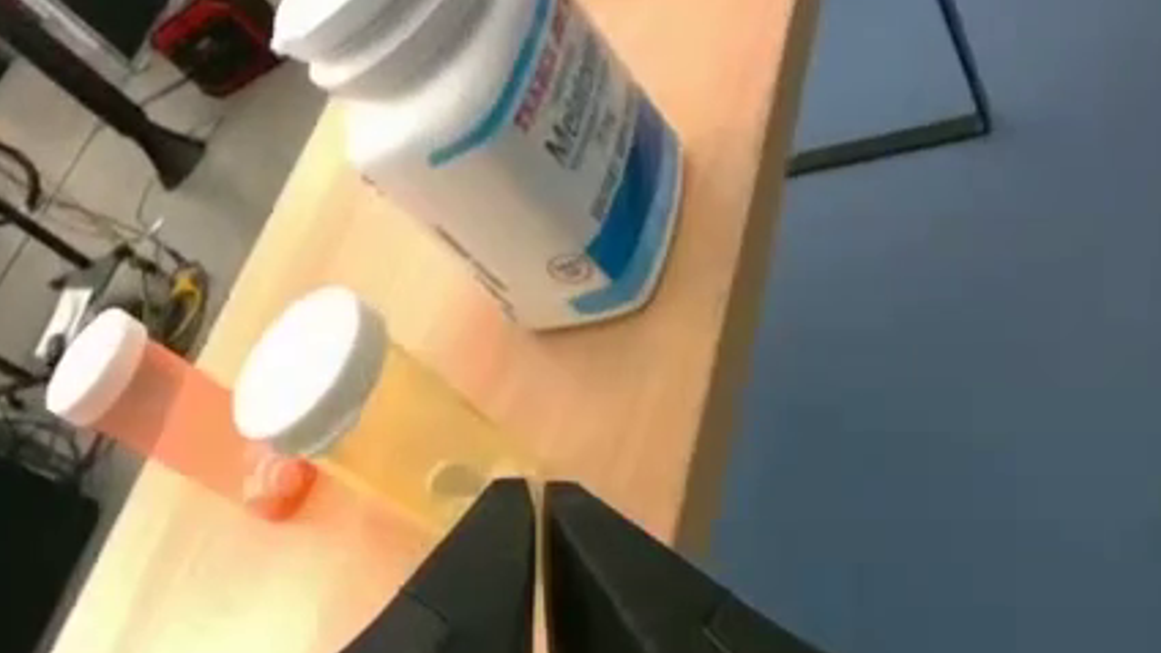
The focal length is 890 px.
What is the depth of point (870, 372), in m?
0.31
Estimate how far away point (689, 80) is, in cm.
21.3
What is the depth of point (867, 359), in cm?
31.0
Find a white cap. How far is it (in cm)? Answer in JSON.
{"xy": [96, 367], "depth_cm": 18.9}
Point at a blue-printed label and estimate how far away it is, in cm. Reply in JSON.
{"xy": [580, 148], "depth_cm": 16.5}
